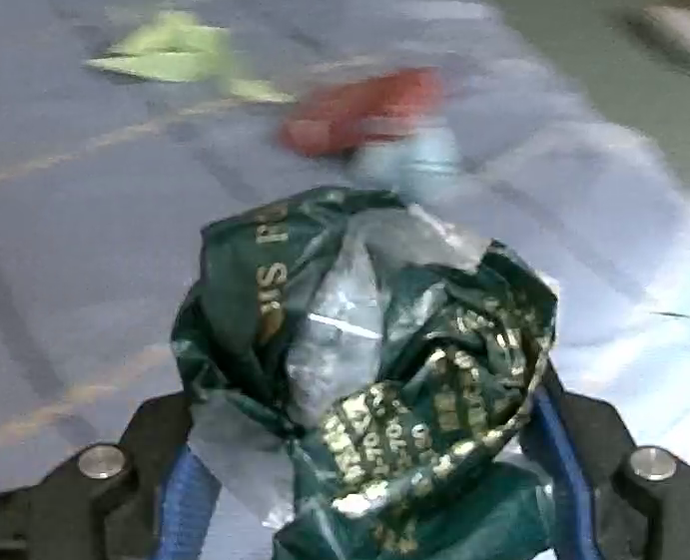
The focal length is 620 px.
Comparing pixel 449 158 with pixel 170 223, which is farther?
pixel 449 158

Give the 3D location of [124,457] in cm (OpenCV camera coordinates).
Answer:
(-3.1, 2.6, 8.2)

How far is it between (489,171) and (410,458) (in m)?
0.39

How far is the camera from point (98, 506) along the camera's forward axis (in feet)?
0.24

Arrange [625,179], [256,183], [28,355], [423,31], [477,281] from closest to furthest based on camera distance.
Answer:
1. [477,281]
2. [28,355]
3. [256,183]
4. [625,179]
5. [423,31]

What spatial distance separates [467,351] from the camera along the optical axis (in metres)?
0.09

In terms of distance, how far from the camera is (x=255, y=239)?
90 mm

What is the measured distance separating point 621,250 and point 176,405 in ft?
1.32

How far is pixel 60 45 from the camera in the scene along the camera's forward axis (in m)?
0.43

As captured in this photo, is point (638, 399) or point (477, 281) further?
point (638, 399)

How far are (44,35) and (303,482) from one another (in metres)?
0.48

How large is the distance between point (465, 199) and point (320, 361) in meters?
0.35

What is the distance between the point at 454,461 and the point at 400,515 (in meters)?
0.01

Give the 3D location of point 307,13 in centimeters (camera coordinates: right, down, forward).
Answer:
(-3.8, -25.3, 54.8)

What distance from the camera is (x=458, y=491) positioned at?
0.09 metres

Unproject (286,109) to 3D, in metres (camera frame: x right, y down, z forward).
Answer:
(-0.044, -0.124, 0.437)

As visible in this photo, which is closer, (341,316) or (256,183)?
(341,316)

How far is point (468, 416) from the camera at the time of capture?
8.8 cm

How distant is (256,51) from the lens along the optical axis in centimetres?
48.5

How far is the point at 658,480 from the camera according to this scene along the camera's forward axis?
73mm

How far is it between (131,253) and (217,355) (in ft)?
0.82

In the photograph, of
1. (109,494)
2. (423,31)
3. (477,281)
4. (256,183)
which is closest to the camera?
(109,494)

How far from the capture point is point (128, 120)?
389 mm
